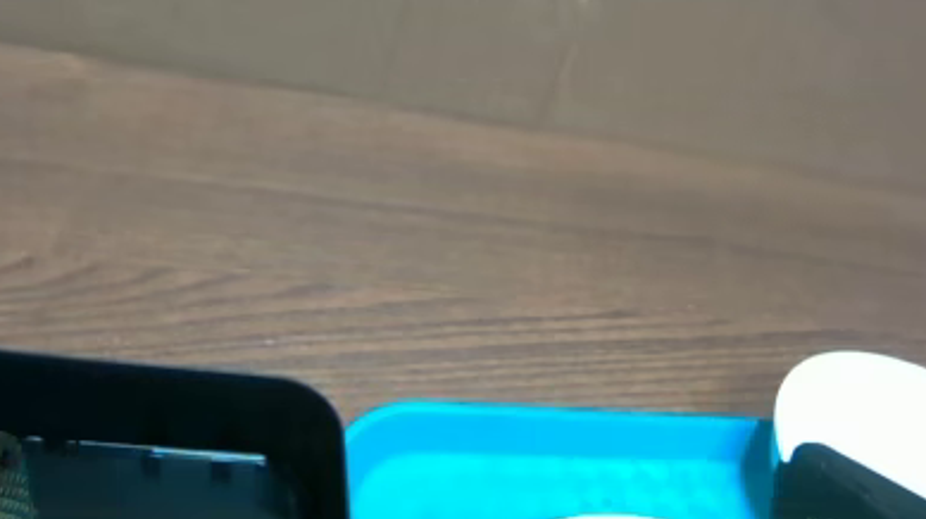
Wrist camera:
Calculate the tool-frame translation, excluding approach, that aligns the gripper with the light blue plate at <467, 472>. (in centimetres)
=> Go 2.6 centimetres to the right and 16.9 centimetres down.
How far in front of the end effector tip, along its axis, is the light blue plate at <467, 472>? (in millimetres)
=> 168 millimetres from the fingertips.
